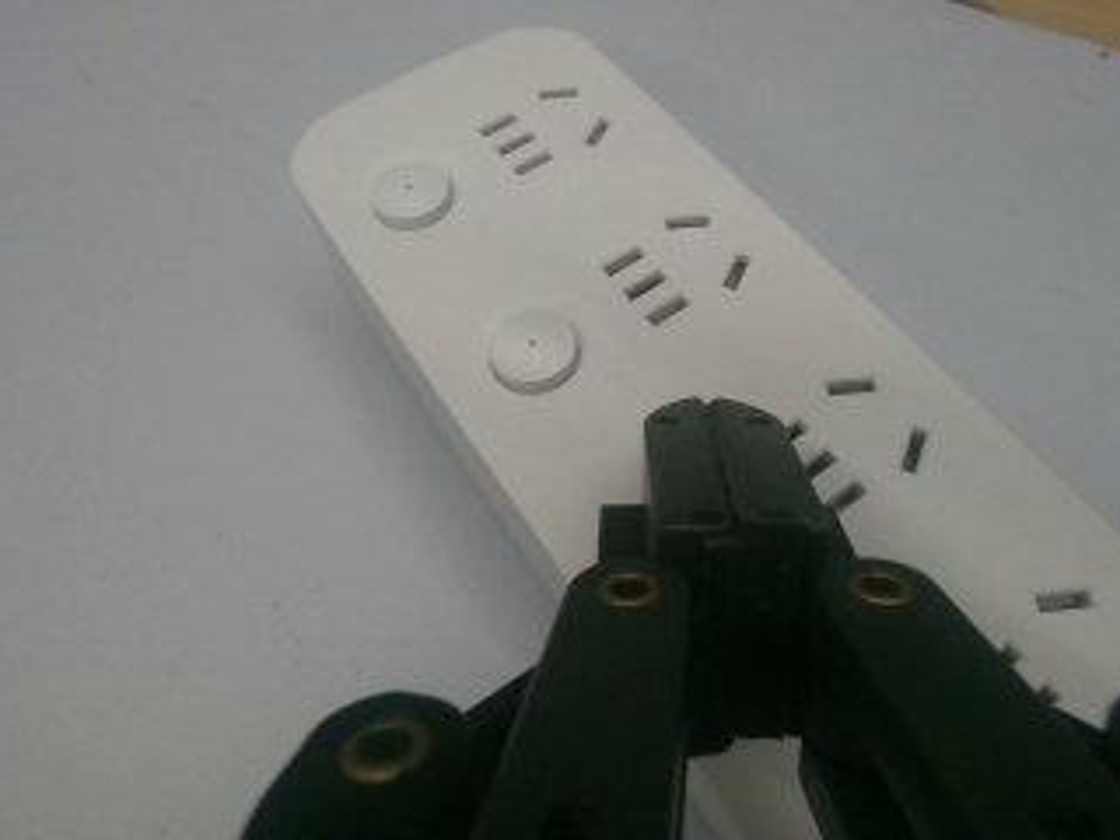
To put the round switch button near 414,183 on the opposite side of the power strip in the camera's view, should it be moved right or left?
right
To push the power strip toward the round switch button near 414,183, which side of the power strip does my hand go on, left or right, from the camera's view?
right
